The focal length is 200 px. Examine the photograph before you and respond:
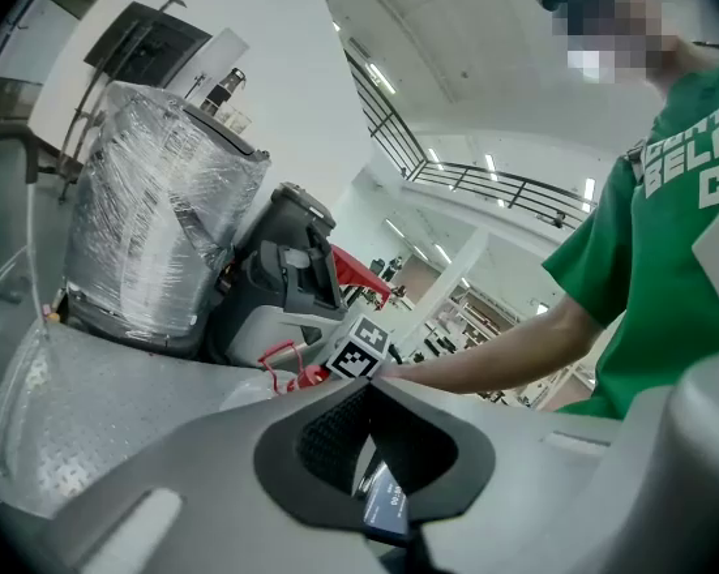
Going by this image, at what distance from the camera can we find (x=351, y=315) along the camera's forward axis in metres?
3.359

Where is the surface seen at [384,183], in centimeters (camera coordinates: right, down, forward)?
(53.5, -230.5, 406.1)

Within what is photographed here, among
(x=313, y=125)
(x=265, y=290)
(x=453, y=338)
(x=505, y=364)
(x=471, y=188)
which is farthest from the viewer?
(x=471, y=188)

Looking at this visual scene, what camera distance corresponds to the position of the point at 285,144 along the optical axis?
1.702 metres

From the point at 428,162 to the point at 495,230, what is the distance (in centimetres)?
275.1

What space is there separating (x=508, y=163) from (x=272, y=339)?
290.64 inches

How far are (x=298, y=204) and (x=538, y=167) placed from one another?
6.460m

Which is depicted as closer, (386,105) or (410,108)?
(386,105)

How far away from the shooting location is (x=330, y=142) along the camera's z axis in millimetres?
1897

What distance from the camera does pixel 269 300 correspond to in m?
0.827

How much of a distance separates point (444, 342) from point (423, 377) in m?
3.127

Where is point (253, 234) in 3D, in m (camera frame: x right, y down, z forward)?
(-0.838, -0.417, 1.444)

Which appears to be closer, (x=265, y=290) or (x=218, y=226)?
(x=218, y=226)

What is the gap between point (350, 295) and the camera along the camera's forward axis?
2704 millimetres

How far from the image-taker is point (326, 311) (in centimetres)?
98.1

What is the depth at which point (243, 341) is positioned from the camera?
33.72 inches

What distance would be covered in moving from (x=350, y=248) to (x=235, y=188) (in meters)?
5.463

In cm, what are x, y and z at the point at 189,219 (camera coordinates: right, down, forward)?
(-57.4, -22.6, 53.6)

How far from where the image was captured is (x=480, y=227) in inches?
107.60

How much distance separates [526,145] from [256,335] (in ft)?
22.860

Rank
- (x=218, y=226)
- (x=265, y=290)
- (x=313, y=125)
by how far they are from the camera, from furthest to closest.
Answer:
(x=313, y=125) → (x=265, y=290) → (x=218, y=226)

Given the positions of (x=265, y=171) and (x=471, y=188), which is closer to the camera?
(x=265, y=171)

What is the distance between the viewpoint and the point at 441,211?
3.375 m
